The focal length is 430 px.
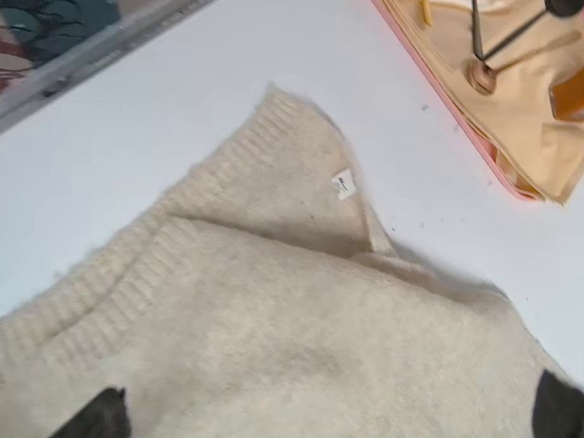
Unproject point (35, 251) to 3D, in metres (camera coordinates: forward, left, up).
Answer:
(0.324, 0.178, -0.018)

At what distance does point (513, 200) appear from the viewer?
16.63 inches

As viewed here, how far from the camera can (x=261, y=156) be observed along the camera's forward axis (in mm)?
370

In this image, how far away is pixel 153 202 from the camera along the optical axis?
34.6 centimetres

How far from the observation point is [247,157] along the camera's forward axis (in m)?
0.368

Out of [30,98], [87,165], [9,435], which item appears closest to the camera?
[9,435]

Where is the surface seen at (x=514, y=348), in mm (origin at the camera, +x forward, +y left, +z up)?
(385, -203, -109)

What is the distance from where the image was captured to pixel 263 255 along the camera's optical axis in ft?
1.129

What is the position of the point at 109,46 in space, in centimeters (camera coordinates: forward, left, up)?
(40.9, 17.2, 15.6)

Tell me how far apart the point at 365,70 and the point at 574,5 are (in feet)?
0.973

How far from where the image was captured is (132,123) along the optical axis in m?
0.351

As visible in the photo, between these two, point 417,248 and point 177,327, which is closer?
point 177,327

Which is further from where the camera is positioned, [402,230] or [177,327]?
[402,230]

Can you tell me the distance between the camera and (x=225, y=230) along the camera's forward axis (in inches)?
13.59

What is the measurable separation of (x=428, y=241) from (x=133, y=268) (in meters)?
0.250

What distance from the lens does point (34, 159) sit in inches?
13.07

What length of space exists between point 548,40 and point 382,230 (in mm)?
319

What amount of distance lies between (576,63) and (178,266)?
49.3cm

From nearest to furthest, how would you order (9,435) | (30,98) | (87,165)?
(9,435) < (87,165) < (30,98)

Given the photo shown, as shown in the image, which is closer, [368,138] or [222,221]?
[222,221]

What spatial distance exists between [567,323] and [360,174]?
0.822 ft

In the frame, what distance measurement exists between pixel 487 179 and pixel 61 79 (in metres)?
0.417

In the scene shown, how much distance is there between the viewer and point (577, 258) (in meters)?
0.429
